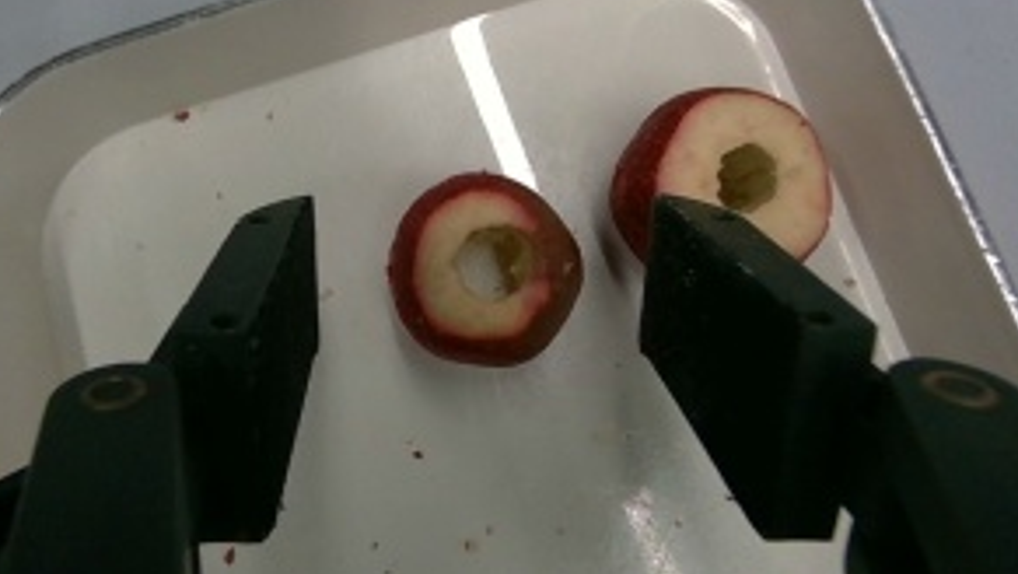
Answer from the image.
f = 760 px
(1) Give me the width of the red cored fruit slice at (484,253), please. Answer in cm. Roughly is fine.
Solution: 3 cm.
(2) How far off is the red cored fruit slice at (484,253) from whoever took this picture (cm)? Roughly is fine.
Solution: 12 cm.
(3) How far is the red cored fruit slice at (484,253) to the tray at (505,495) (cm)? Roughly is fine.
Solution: 4 cm.
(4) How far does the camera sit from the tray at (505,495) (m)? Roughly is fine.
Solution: 0.12 m.
